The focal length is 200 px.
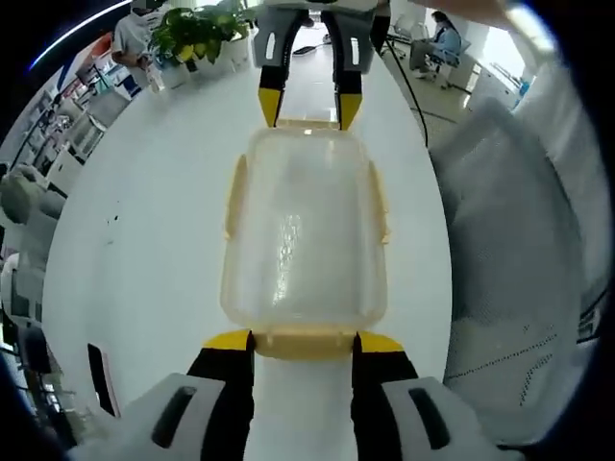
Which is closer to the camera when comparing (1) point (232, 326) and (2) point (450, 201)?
(1) point (232, 326)

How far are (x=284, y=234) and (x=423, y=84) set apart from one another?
3.032 meters

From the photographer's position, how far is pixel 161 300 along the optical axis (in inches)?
8.74

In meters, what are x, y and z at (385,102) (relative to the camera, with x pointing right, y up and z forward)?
(0.178, 0.300, 0.353)

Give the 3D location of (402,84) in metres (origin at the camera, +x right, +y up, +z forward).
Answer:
(1.160, 1.828, 1.722)

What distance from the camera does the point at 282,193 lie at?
0.192m

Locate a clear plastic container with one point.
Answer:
[303,230]

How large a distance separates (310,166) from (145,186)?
1.118 ft

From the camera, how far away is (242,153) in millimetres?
304

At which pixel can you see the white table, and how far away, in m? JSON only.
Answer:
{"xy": [155, 220], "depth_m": 0.270}

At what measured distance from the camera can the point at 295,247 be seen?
178 millimetres

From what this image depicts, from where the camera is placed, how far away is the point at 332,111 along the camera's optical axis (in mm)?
336

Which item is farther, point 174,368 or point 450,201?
point 450,201

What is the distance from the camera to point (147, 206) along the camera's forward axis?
28.3cm

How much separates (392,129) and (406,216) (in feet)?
0.614

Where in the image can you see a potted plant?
[196, 34]

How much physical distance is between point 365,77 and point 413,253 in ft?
1.597

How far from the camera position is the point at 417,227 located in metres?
0.242

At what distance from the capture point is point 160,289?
0.747 feet
